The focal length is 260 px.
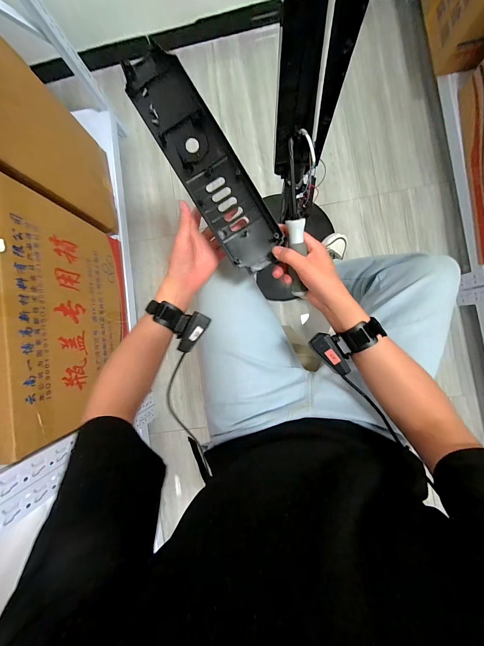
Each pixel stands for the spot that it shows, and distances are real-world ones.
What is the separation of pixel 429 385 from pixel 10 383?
2.314 ft

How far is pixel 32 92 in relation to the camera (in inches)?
26.86

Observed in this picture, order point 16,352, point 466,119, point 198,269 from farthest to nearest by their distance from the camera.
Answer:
point 466,119, point 16,352, point 198,269

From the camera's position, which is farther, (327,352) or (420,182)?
(420,182)

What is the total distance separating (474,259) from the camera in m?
0.91

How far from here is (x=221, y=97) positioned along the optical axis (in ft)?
3.77

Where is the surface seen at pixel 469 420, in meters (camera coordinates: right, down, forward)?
(0.859, 0.368, 0.980)

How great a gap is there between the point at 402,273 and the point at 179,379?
0.89 meters

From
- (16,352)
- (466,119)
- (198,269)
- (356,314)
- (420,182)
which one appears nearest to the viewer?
(356,314)

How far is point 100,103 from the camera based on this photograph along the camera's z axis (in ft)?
3.17

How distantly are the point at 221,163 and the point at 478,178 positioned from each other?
3.171ft

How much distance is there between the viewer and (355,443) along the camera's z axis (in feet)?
1.32

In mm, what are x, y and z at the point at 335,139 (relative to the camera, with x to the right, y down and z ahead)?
(392, -773, 1093)

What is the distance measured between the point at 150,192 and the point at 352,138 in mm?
891

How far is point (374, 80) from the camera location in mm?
1133

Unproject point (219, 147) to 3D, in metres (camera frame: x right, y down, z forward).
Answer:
(-0.035, -0.272, 0.402)

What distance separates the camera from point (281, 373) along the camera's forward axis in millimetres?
496

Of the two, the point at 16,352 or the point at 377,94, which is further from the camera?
the point at 377,94

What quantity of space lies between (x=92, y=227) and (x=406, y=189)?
1188 millimetres

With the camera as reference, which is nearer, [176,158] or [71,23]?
[176,158]

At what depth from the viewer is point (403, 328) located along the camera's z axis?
0.49 m

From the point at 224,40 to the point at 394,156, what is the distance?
0.89 m

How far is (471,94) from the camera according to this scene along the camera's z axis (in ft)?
2.88
